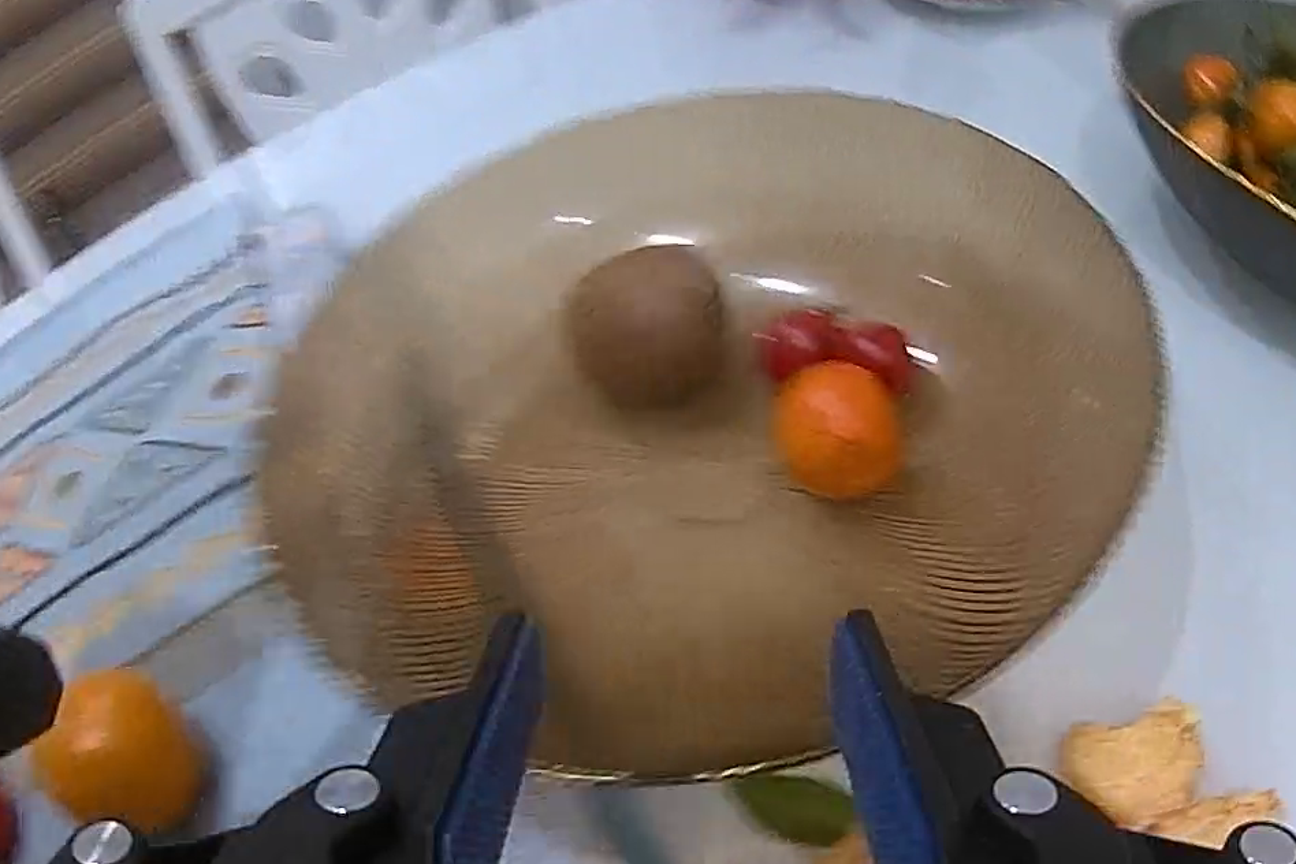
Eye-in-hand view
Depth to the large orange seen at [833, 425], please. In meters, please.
It's 0.249 meters away.
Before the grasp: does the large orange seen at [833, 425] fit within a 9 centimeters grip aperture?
Yes
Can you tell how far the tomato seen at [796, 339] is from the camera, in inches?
Roughly 11.4 inches.
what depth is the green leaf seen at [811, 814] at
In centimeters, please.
20.6 centimeters.
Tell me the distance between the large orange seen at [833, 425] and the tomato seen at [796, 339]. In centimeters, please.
roughly 5.1 centimeters
